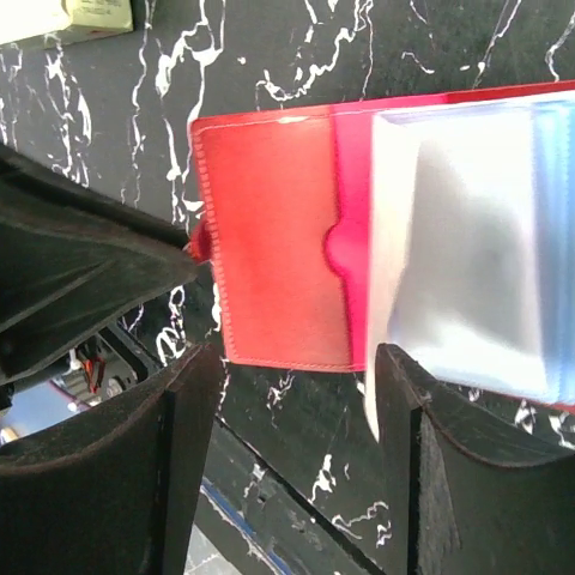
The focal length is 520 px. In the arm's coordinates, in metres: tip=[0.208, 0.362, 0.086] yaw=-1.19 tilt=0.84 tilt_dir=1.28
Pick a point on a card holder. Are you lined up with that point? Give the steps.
Card holder: at (286, 232)
Where the gripper would land if it went straight down: (381, 306)
Offset right in the picture ≈ -0.041 m
Offset up in the picture ≈ 0.020 m
Picture right, in the arm's axes = (cos(yaw), sin(yaw)) = (cos(-1.19), sin(-1.19)) = (0.372, -0.928)
Picture up, in the arm's axes = (-sin(yaw), cos(yaw)) = (0.928, 0.372)
Move = offset right × picture right + offset up × picture up = -0.041 × (0.372, -0.928) + 0.020 × (0.928, 0.372) = (0.003, 0.045) m
New position = tip + move = (0.208, 0.362) + (0.003, 0.045) = (0.211, 0.407) m
Length of the move = √(0.003² + 0.045²) = 0.045 m
Lined up (within 0.02 m)? 0.045 ≥ 0.02, so no
